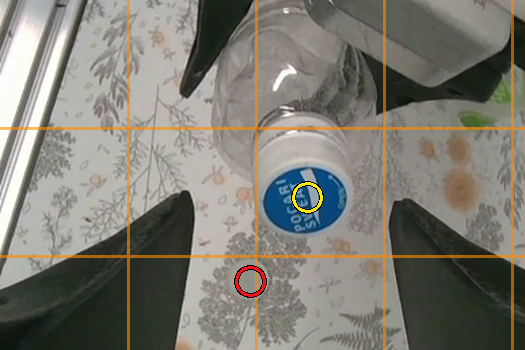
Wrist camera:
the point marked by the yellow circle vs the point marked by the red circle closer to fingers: The point marked by the yellow circle.
